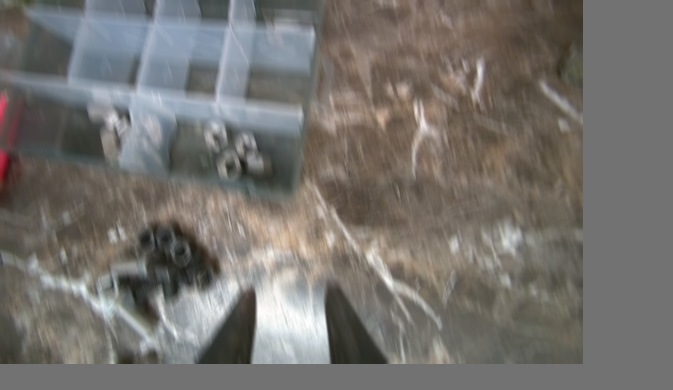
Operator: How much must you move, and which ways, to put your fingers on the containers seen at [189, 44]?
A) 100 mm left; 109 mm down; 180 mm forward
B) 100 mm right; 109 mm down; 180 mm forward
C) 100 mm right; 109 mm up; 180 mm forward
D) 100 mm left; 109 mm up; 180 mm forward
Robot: D
